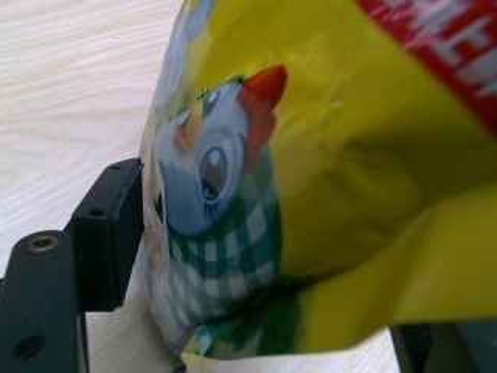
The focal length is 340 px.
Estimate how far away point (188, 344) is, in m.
0.08
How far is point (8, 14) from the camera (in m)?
0.20
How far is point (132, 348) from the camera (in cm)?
11.5
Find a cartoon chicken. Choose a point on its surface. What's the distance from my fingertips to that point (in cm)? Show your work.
Where the fingertips would meet: at (230, 192), depth ≈ 11.2 cm
Cartoon chicken: at (215, 202), depth ≈ 6.5 cm
Forward = object depth - fingertip depth = 6.5 - 11.2 = -4.7 cm
Right of the fingertips ≈ -0.7 cm
Down from the fingertips ≈ 0.1 cm
Distance = √(forward² + right² + down²) = √((-4.7)² + (-0.7)² + 0.1²) = 4.8 cm
